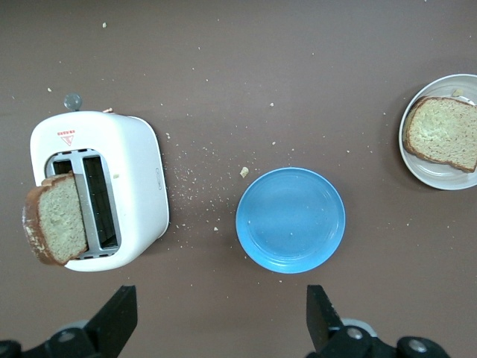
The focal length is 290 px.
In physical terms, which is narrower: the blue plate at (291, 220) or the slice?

the slice

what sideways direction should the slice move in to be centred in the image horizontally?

right

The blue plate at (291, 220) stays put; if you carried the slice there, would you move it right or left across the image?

right

